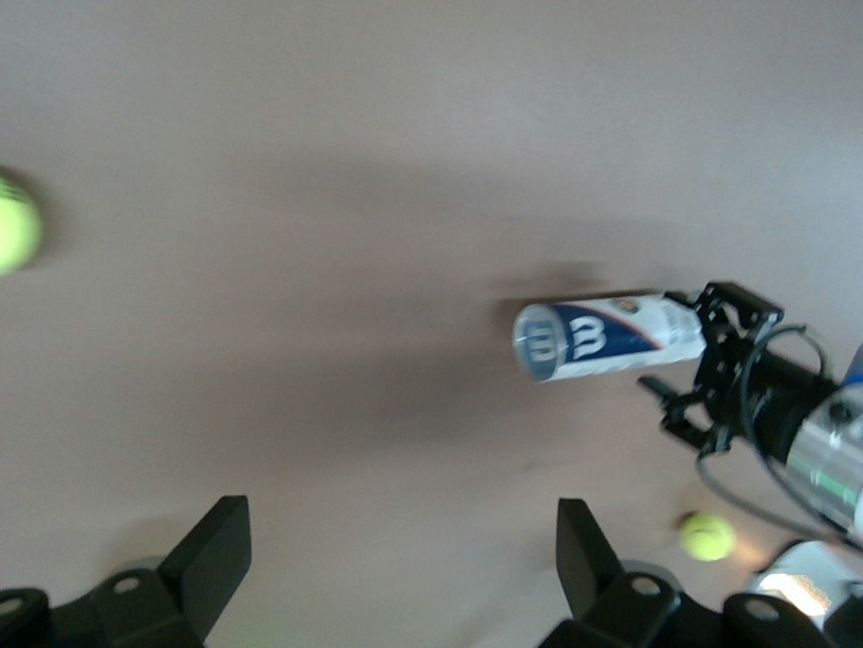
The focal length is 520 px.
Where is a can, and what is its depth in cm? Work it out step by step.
Position in the image: (612, 334)
Opposite edges: (604, 299), (611, 370)
Span in the image = sqrt((611 - 604)^2 + (370 - 299)^2) = 71 px
Physical span ≈ 6.6 cm
Distance from the camera = focal length * physical span / span in the image = 520 * 6.6 / 71 = 48.3 cm
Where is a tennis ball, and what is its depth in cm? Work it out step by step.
Position in the image: (708, 539)
Opposite edges: (680, 537), (735, 537)
Span in the image = 735 - 680 = 55 px
Physical span ≈ 7.8 cm
Distance from the camera = focal length * physical span / span in the image = 520 * 7.8 / 55 = 73.7 cm
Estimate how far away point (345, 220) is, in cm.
42.6
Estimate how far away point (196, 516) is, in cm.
47.5
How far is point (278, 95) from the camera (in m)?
0.37
